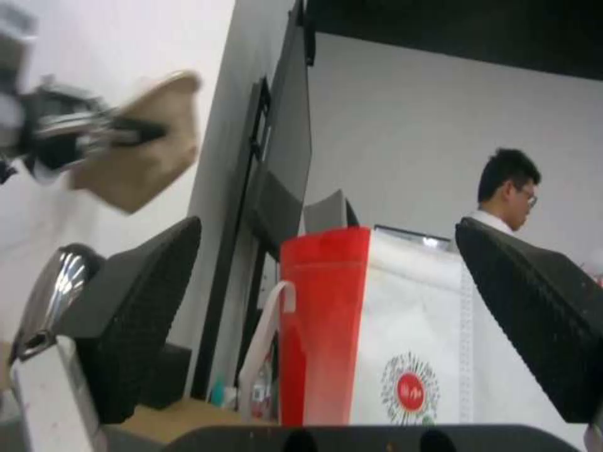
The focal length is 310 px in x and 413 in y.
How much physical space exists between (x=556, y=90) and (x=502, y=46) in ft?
2.02

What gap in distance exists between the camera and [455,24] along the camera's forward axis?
297.3 centimetres

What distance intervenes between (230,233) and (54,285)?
0.48 m

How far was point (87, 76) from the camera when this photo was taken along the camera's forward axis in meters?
0.94

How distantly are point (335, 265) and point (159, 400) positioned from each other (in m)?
0.63

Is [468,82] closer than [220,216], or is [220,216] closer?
[220,216]

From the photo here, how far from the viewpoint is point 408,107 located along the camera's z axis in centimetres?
294.5

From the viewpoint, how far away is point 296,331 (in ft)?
1.00

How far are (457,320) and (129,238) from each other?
0.90 meters

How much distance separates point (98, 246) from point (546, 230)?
3.36m

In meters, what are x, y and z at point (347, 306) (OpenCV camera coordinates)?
(0.038, 0.052, 0.270)

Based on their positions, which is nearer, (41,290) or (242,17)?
(41,290)

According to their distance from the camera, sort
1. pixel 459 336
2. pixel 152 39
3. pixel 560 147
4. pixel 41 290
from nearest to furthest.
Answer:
pixel 459 336 → pixel 41 290 → pixel 152 39 → pixel 560 147

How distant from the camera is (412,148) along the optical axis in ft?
9.43

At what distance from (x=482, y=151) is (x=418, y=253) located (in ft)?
10.12

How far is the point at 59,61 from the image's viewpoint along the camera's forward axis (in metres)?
0.95

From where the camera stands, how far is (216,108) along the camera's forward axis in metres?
0.96

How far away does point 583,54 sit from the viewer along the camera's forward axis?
9.603ft

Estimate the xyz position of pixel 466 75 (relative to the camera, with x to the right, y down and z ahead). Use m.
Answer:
(1.618, -1.152, 2.993)

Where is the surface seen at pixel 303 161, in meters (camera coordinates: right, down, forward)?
(-0.009, -0.253, 1.510)

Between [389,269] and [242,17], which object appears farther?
[242,17]

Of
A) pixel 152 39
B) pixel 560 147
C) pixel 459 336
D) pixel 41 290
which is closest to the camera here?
pixel 459 336

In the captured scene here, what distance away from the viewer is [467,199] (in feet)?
9.14
